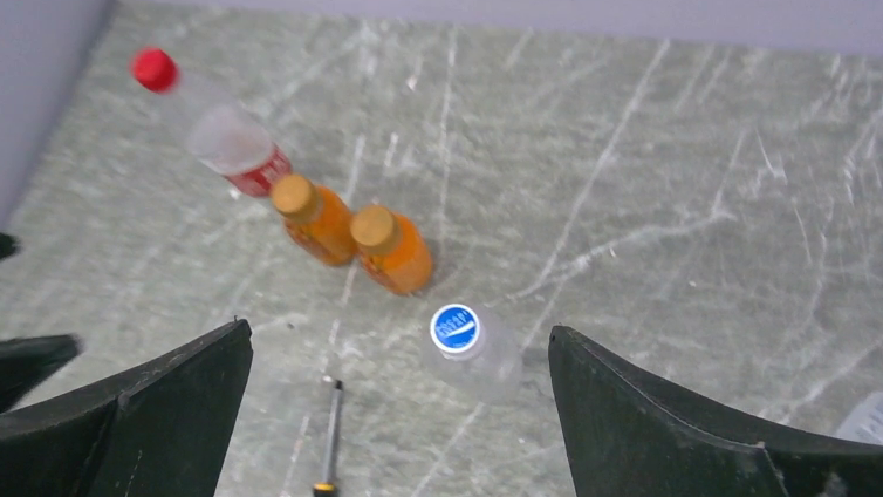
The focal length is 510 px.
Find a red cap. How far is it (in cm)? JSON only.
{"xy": [153, 67], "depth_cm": 39.1}
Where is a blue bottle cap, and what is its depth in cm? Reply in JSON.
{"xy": [453, 328], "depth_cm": 29.6}
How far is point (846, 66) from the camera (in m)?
0.505
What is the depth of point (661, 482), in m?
0.080
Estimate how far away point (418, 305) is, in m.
0.528
